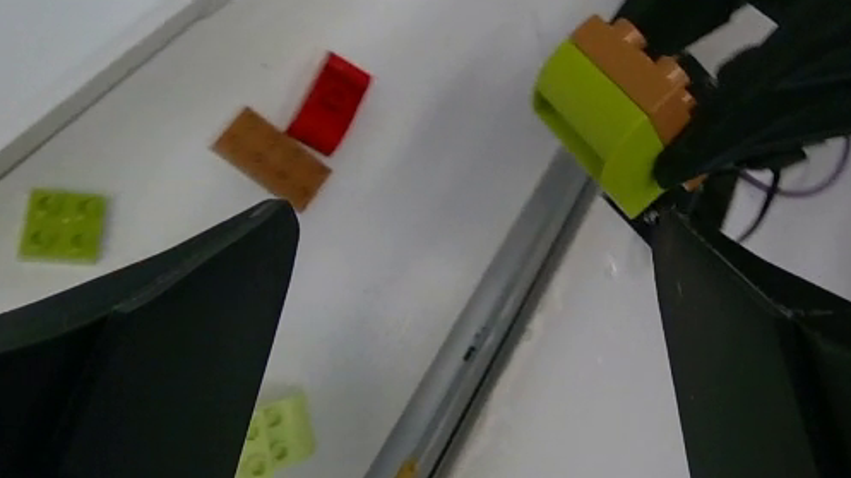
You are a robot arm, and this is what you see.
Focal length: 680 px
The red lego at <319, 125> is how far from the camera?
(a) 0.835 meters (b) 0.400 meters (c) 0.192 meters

b

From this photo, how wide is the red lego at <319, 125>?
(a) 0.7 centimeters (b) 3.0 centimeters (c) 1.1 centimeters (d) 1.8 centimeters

b

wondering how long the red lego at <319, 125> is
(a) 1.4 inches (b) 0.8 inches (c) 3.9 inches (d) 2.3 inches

d

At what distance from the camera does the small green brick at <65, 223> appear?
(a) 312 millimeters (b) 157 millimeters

a

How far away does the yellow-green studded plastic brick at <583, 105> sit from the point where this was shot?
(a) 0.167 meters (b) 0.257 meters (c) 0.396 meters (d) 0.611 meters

a

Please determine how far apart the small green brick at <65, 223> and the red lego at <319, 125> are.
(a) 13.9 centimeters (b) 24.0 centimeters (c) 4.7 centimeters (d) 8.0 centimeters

a

